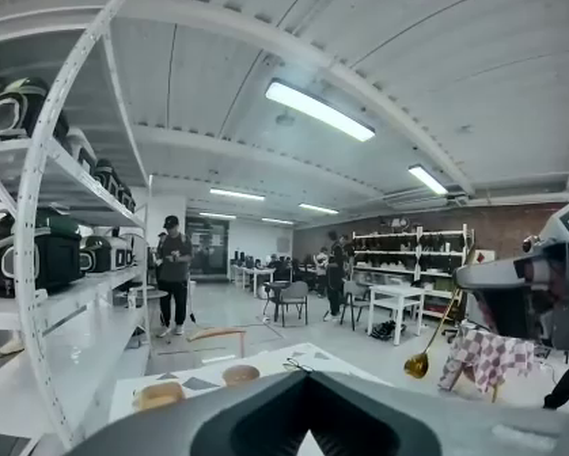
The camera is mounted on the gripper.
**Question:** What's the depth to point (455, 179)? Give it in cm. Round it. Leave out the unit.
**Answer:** 291

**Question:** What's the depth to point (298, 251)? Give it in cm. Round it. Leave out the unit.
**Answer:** 517

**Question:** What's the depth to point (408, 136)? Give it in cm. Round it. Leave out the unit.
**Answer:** 215

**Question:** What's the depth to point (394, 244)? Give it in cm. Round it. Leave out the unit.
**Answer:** 436

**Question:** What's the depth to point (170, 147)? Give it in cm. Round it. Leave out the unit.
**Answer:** 316

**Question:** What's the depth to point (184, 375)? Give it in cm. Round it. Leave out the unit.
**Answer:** 54

